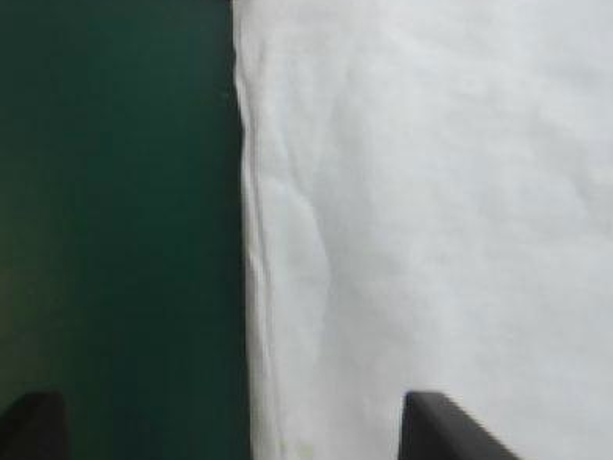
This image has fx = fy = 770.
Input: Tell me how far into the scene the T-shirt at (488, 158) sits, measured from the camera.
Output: 17.5 cm.
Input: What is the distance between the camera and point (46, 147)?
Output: 16.9 cm.
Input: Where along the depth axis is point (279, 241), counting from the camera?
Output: 17.3 cm.
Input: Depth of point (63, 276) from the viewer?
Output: 17.5 cm.
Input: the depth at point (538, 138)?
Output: 17.6 cm.
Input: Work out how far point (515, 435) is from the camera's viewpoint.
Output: 18.5 cm.
